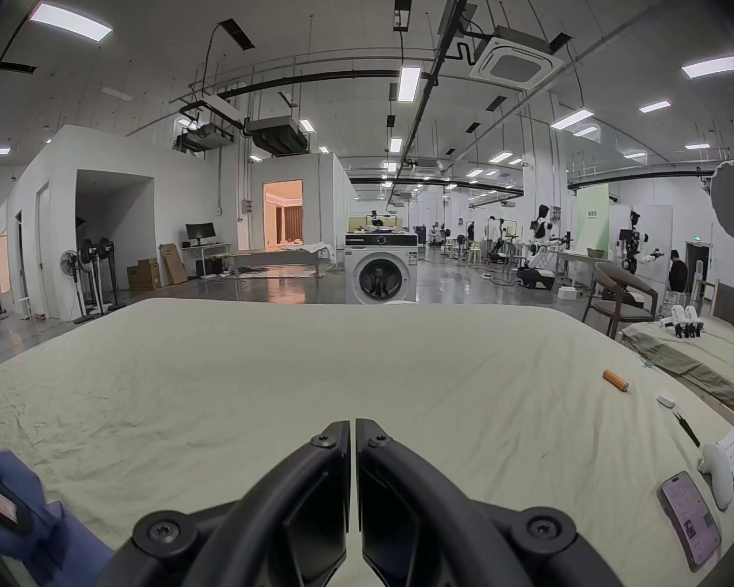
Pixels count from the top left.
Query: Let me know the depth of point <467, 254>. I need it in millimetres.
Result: 7565 millimetres
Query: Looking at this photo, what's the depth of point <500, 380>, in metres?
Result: 0.459 metres
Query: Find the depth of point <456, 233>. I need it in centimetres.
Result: 774.0 centimetres
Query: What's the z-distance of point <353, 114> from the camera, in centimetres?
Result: 767.2 centimetres
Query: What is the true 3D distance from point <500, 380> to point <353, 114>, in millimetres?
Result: 9561 millimetres
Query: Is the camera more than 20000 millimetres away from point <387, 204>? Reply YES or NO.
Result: NO
